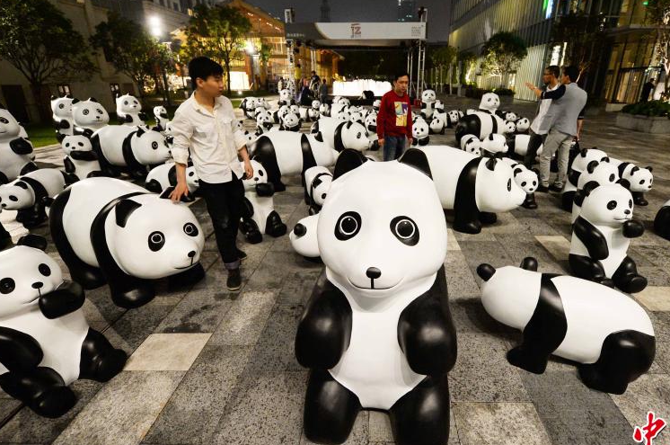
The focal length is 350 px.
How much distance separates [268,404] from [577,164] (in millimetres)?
5601

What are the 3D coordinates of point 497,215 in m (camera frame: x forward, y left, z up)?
(5.25, -2.55, 0.12)

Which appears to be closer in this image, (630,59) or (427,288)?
(427,288)

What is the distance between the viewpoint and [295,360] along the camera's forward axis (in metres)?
2.62

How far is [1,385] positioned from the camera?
2360mm

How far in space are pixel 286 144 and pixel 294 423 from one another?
464 cm

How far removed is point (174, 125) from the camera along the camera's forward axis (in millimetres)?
3071

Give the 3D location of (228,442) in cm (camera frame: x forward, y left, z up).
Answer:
(206, 58, -123)

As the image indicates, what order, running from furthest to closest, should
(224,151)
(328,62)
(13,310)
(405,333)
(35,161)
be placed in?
1. (328,62)
2. (35,161)
3. (224,151)
4. (13,310)
5. (405,333)

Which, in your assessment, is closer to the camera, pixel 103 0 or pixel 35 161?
pixel 35 161

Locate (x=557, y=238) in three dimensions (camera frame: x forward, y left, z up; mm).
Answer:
(4360, -2938, -210)

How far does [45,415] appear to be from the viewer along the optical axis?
2.34 metres

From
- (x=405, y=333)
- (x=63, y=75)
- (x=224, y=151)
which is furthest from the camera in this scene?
(x=63, y=75)

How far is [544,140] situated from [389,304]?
17.7 ft

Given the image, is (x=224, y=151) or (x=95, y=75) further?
(x=95, y=75)

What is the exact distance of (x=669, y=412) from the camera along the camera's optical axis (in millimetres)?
2020

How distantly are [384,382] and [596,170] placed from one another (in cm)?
448

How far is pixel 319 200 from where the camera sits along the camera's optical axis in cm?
415

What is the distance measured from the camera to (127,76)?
27.4 meters

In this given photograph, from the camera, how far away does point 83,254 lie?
3.46m

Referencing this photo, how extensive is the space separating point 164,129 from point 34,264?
764 cm

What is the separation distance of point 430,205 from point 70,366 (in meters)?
2.55

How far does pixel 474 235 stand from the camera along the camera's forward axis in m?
4.62
